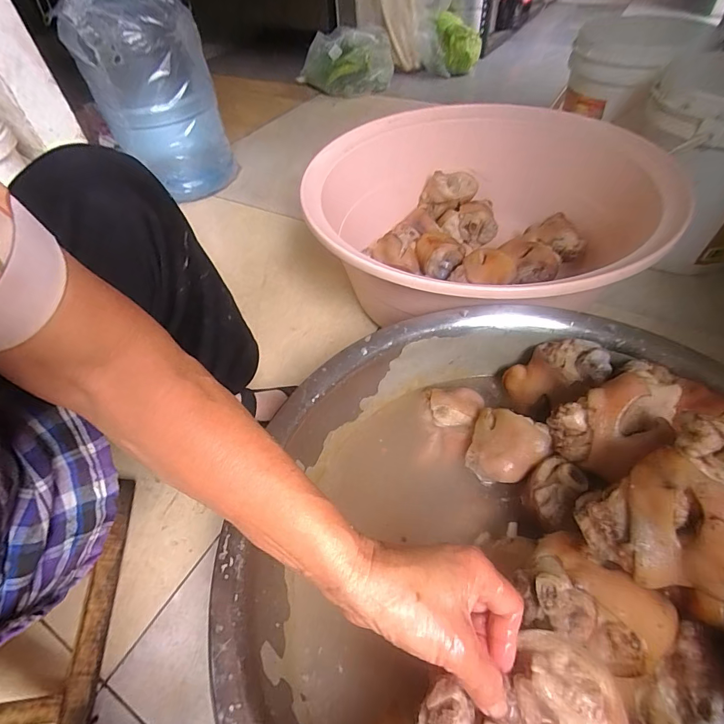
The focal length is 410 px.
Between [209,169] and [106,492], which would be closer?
[106,492]

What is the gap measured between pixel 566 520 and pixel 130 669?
460 mm

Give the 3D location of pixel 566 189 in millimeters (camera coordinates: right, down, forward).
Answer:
(419, -354, 851)

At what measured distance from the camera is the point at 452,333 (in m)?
0.497

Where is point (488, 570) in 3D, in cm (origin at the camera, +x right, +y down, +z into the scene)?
(7.2, 11.8, 23.5)

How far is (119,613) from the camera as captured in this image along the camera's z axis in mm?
460

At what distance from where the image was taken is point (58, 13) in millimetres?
792

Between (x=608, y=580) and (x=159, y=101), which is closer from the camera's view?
(x=608, y=580)

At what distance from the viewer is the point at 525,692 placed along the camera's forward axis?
8.87 inches

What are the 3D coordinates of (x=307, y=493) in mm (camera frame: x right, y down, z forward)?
(-29, 71, 224)

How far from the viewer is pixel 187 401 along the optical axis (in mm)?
221

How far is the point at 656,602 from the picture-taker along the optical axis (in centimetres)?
28.5

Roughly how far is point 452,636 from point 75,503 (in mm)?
276

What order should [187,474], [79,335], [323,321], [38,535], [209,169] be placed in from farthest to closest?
[209,169], [323,321], [38,535], [187,474], [79,335]

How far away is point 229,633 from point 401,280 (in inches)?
14.58

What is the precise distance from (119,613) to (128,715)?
9.6 centimetres

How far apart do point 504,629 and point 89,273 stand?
30.7 centimetres

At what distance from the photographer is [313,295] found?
785 millimetres

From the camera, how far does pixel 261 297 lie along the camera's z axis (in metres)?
0.827

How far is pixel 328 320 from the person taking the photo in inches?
29.36

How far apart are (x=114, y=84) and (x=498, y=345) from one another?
3.046 ft

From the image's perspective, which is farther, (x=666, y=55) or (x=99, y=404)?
(x=666, y=55)

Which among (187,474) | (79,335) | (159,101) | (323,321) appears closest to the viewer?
(79,335)
